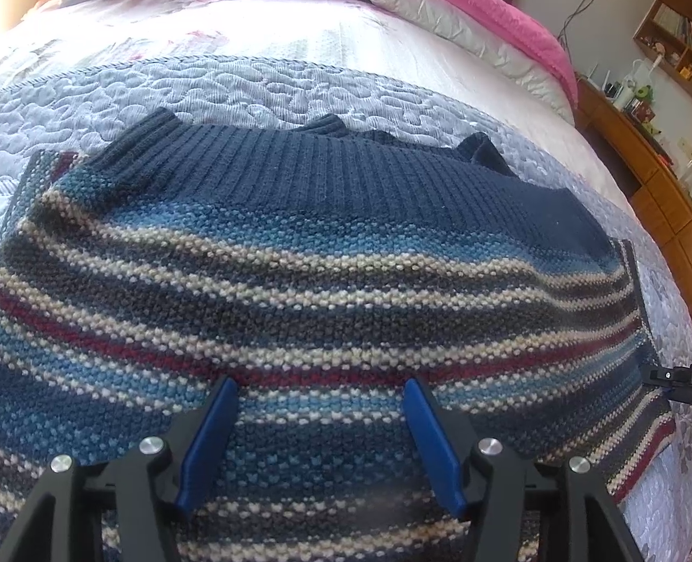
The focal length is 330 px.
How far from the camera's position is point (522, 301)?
5.84 inches

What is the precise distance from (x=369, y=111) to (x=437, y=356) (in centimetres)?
22.0

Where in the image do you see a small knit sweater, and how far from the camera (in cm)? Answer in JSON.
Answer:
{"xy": [296, 284], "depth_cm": 13.3}

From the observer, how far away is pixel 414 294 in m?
0.138

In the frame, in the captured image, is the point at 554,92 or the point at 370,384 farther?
the point at 554,92

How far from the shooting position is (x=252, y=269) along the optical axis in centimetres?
13.1

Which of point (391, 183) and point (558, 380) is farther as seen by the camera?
point (391, 183)

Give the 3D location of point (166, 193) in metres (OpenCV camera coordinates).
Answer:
(-0.087, -0.045, 0.141)

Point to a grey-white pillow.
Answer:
(468,22)

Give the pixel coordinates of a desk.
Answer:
(627, 141)

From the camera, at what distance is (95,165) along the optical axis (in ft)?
0.410

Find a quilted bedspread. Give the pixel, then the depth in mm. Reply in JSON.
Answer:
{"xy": [210, 91], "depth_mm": 219}

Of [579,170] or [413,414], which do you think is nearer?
[413,414]

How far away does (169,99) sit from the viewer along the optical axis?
0.205 m

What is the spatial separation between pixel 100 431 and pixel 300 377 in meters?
0.076

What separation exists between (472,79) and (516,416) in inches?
22.01

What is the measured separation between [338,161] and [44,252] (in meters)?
0.161

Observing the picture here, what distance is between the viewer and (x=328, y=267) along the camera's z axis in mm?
139

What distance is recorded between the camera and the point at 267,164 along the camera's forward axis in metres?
0.166

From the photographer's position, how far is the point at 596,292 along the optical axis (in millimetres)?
192

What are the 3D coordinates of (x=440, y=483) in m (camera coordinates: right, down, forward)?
(0.027, 0.055, 0.076)
